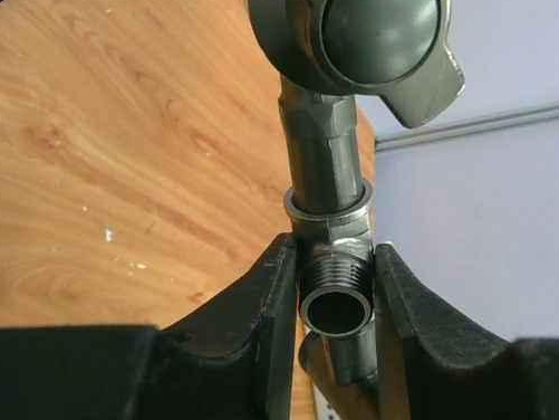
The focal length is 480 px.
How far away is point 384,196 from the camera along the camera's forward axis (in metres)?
1.084

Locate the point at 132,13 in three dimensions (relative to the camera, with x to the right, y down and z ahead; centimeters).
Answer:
(-13.2, -17.8, 45.0)

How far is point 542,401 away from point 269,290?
0.243 ft

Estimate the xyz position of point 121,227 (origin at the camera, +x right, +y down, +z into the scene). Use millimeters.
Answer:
(-126, 14, 408)

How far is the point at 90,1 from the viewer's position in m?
0.410

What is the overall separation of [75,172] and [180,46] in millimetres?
194

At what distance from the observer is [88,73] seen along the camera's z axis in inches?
15.73

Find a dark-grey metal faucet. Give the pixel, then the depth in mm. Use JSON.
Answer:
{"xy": [383, 21], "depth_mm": 85}

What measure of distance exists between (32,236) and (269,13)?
0.302 meters

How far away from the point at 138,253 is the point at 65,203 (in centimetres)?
7.7

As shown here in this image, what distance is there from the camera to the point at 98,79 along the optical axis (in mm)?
408

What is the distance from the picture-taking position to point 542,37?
0.786 meters

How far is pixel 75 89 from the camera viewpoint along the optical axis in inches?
15.22

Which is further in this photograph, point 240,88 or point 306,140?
point 240,88

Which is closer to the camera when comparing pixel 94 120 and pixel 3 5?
pixel 3 5

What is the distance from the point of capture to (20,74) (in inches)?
13.77

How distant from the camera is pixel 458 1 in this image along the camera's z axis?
74.2 cm

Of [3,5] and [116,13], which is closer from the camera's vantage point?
[3,5]
